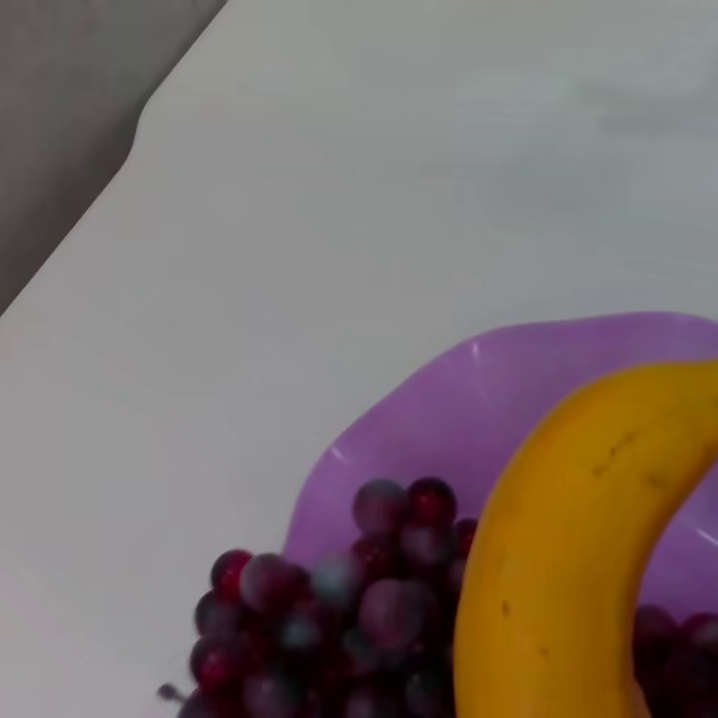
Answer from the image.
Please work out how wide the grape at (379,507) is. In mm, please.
19 millimetres
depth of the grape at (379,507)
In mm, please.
292 millimetres
